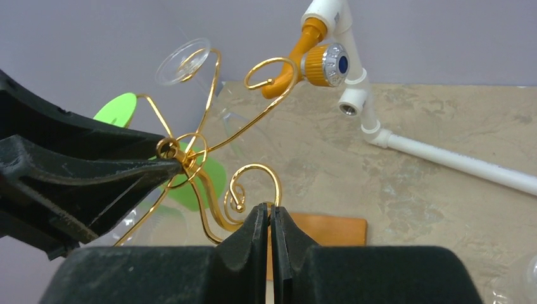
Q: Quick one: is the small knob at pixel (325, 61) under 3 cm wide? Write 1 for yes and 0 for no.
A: 0
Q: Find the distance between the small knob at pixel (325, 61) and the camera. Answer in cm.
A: 23.8
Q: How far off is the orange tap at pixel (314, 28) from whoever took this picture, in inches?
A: 11.5
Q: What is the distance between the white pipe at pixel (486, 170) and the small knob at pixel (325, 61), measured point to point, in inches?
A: 13.1
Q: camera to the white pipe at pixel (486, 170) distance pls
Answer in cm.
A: 40.1
